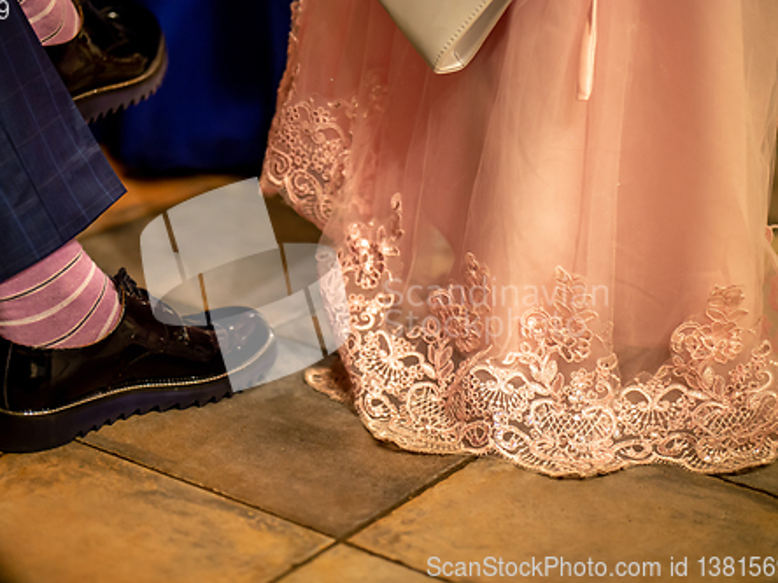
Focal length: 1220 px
the surface at (263, 342) camera range = 49.1 inches
the black leather shoe near (118, 375) to the shoe sole near (107, 408) straight line = 1.3 inches
the shoe sole near (107, 408) distance from viewpoint = 45.0 inches
the terracotta floor tile near (279, 456) range from camera = 44.2 inches
the pink and white striped sock near (56, 302) distance to camera = 42.9 inches
distance camera to the black leather shoe near (118, 375) = 45.2 inches
the pink and white striped sock near (56, 302) → the terracotta floor tile near (279, 456) length = 9.6 inches
